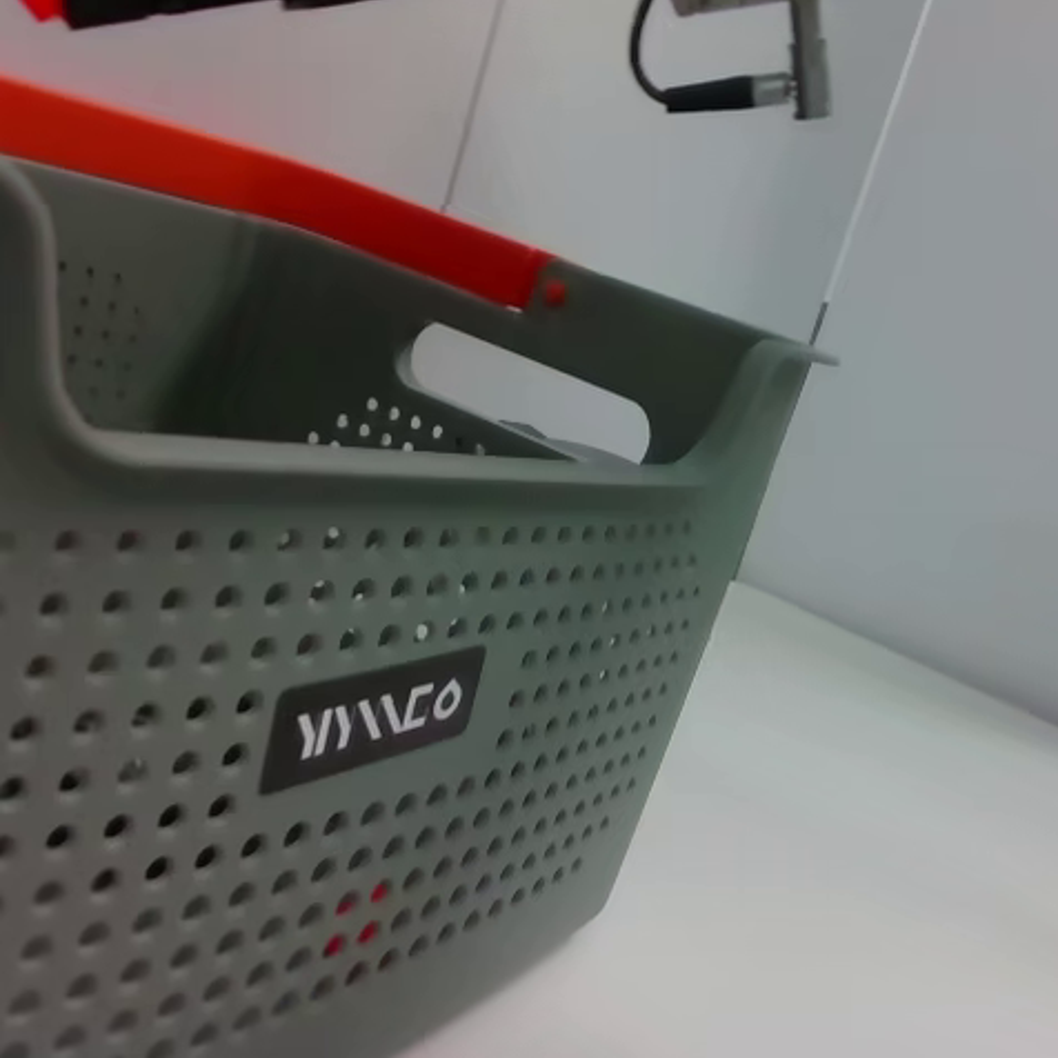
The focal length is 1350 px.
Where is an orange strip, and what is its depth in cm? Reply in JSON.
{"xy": [56, 130], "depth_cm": 44.0}
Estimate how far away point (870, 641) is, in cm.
93.9
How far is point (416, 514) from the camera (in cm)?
26.0
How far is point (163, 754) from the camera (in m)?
0.23
